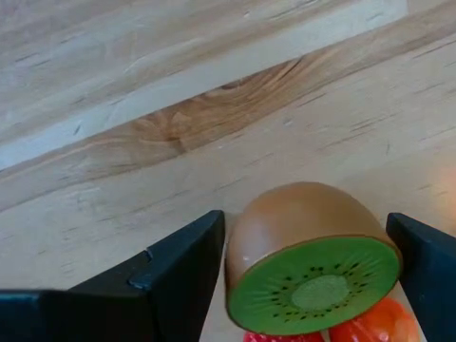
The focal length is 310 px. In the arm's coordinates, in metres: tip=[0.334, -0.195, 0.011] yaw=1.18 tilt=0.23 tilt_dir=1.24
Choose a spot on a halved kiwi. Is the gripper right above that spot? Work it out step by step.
Halved kiwi: pixel (313, 261)
Spot straight below the gripper: (303, 226)
Gap right in the picture ≈ -0.007 m, after correcting for the viewing angle (in raw pixels, the point is right of the landing spot)
Gap up in the picture ≈ 0.007 m, after correcting for the viewing angle (in raw pixels, the point is below the landing spot)
Picture right, in the arm's axes = (cos(yaw), sin(yaw)) = (cos(1.18), sin(1.18)) = (0.381, 0.925)
Picture up, in the arm's axes = (-sin(yaw), cos(yaw)) = (-0.925, 0.381)
Move = gap right × picture right + gap up × picture up = -0.007 × (0.381, 0.925) + 0.007 × (-0.925, 0.381) = (-0.009, -0.004) m
Target = tip + move = (0.334, -0.195) + (-0.009, -0.004) = (0.325, -0.199) m
Length of the move = √((-0.009)² + (-0.004)²) = 0.010 m
Lined up (within 0.02 m)? 0.010 < 0.02, so yes
